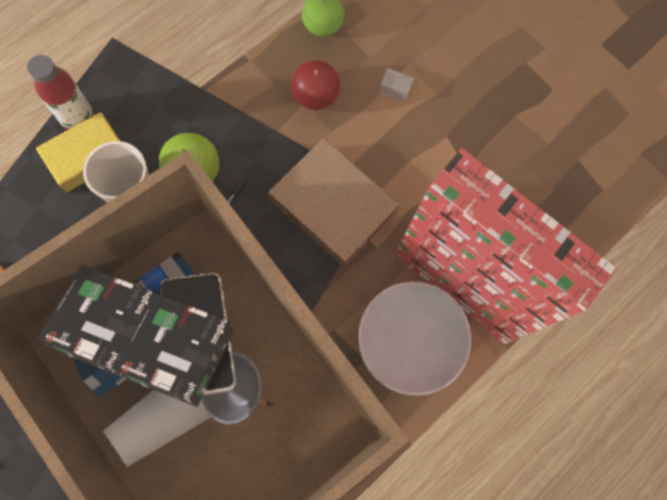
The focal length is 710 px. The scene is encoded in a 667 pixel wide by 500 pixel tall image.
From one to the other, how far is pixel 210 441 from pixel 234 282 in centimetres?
20.3

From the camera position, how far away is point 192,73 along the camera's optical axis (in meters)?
1.98

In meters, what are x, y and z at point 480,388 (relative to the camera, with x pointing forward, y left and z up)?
(1.799, -0.377, -0.354)

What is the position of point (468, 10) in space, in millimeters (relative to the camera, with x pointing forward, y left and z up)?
(1056, -203, 362)

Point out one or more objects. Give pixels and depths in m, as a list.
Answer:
- box [499, 253]: 0.692 m
- cup [114, 169]: 0.918 m
- bowl [236, 397]: 0.819 m

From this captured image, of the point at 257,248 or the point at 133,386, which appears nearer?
the point at 257,248

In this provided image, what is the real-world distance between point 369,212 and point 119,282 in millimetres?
330

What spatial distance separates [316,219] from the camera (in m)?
0.93

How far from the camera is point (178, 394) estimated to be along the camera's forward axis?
2.410 ft

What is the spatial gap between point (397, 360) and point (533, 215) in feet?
1.06

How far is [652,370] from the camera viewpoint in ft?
5.99

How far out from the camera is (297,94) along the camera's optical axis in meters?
0.96

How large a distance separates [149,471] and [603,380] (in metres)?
1.32

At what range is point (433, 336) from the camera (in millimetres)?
928

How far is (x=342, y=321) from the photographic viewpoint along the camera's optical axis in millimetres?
933

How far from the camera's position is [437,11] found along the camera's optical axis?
105.3 centimetres

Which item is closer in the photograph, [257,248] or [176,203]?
[257,248]
